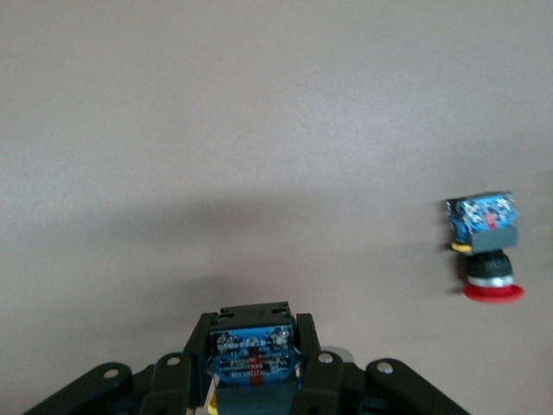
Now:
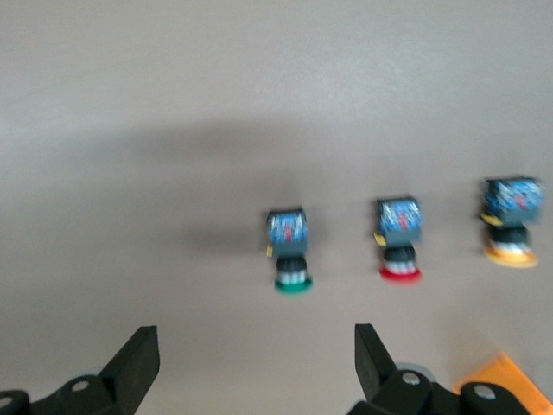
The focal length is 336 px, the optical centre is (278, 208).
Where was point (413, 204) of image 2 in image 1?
[500, 197]
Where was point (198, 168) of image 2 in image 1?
[226, 176]
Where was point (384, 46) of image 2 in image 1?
[438, 18]
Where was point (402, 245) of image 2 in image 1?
[491, 252]
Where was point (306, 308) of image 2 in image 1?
[369, 351]
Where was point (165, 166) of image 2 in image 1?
[186, 177]
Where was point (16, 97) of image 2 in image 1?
[13, 108]
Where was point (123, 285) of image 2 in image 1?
[133, 335]
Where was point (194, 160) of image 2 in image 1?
[221, 167]
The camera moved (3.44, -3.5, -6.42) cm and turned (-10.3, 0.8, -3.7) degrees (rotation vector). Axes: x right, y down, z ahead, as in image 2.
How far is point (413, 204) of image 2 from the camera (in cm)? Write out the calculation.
In image 1: (500, 197)
Lens distortion: small
Without the rotation = (500, 197) rotated by (10.3, -0.8, 3.7) degrees = (500, 150)
Shift in x = 500 - 413 = 87 px
Pixels from centre = 500 - 278 = 222 px
Depth = (focal length * move right - pixels from centre * move ahead) / shift = (336 * 3.44 - 222 * (-6.42)) / 87 = (1155.84 - (-1425.24)) / 87 = 2581.08 / 87 = 29.7 cm
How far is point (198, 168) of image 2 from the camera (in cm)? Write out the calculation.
In image 1: (226, 176)
Lens distortion: small
Without the rotation = (226, 176) rotated by (10.3, -0.8, 3.7) degrees = (224, 110)
Shift in y = 110 - 168 = -58 px
Pixels from centre = 110 - 208 = -98 px
Depth = (focal length * move down - pixels from centre * move ahead) / shift = (336 * (-3.5) - (-98) * (-6.42)) / (-58) = (-1176 - 629.16) / (-58) = -1805.16 / (-58) = 31.1 cm
